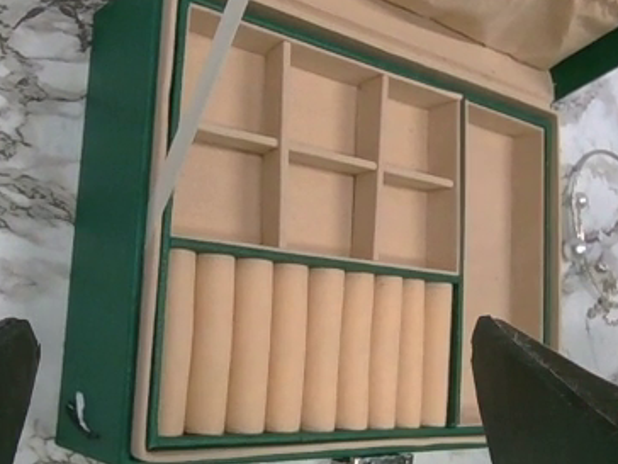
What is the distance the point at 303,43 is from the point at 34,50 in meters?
0.103

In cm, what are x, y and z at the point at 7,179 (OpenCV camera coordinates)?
(-11.2, -1.9, 26.9)

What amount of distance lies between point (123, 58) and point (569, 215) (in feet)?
1.095

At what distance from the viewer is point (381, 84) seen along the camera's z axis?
31.3 centimetres

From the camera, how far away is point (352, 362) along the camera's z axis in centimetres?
29.1

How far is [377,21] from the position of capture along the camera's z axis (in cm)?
31.0

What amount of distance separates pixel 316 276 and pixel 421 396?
7.7cm

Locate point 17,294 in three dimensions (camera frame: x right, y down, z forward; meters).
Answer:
(-0.108, 0.023, 0.267)

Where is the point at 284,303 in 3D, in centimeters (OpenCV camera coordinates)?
(-0.9, 2.7, 27.3)

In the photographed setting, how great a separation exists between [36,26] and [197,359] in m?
0.144

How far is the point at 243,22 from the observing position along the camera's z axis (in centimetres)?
26.8

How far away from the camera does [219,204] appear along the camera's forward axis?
0.886ft

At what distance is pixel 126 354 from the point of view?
23.2 cm

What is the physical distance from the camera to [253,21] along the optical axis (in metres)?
0.274

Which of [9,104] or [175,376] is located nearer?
[175,376]

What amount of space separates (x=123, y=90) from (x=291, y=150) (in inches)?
2.61

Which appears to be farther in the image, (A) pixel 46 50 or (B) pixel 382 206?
(B) pixel 382 206

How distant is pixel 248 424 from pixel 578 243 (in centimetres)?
31.6

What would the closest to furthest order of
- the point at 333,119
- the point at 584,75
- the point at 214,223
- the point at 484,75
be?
the point at 214,223 < the point at 333,119 < the point at 484,75 < the point at 584,75

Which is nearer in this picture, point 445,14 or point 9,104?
point 9,104

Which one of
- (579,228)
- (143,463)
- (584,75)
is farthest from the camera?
(579,228)

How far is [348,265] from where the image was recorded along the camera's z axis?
0.292 m

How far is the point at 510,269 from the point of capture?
38.0cm
